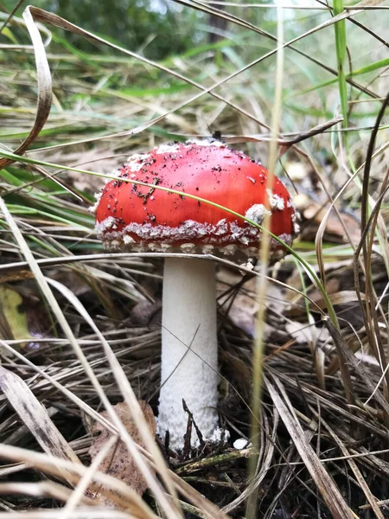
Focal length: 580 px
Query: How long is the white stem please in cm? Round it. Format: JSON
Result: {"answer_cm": 8}
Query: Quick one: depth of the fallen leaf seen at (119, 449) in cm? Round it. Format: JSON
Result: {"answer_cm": 21}
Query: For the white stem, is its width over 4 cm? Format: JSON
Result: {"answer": false}
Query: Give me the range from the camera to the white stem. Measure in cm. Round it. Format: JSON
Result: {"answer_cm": 24}
